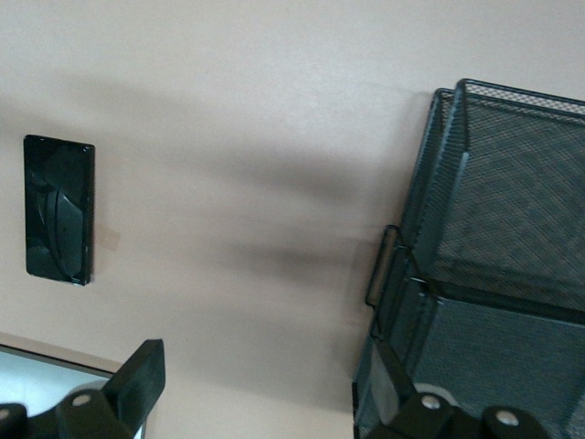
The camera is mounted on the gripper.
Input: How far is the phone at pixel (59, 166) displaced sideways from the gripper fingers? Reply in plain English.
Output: The lateral offset of the phone from the gripper fingertips is 232 mm to the left.
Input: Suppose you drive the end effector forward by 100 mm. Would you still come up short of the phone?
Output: yes
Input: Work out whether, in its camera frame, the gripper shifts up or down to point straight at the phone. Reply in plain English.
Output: In the camera picture, the vertical way to aim at the phone is up.
